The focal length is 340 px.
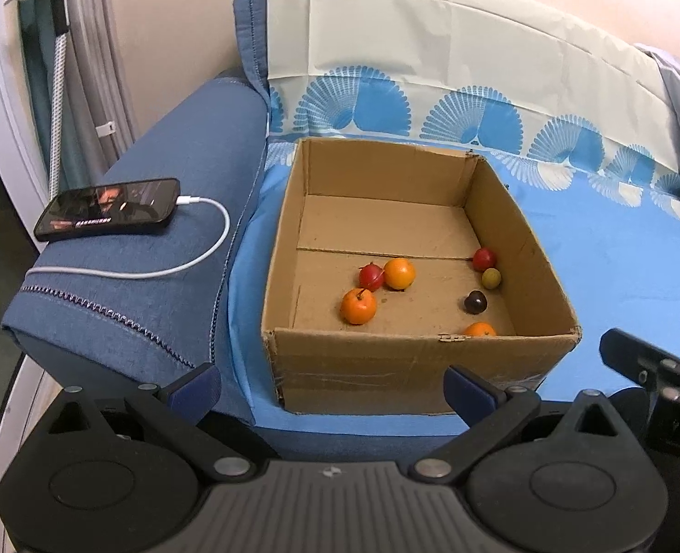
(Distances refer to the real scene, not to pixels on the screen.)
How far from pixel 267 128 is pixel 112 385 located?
1.984 feet

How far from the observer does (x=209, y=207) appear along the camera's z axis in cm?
34.3

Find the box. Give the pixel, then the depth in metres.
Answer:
[418,373], 0.279 metres

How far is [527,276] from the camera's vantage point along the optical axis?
14.14 inches

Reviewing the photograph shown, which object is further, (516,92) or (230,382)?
(516,92)

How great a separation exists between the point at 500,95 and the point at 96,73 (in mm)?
1047

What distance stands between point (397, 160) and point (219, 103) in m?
0.348

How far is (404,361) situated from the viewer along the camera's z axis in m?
0.265

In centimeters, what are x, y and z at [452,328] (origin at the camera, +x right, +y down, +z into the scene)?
(13.2, 6.0, 38.2)

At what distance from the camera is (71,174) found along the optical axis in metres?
0.627

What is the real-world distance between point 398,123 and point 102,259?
678 millimetres

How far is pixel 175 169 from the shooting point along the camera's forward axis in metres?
0.373

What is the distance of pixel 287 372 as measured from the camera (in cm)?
27.8

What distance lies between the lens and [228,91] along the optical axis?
23.86 inches

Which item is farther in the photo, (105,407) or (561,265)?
(561,265)

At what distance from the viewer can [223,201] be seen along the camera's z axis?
40.7 cm

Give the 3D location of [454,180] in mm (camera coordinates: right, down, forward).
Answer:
(185, -156, 519)

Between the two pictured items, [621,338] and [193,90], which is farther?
[193,90]
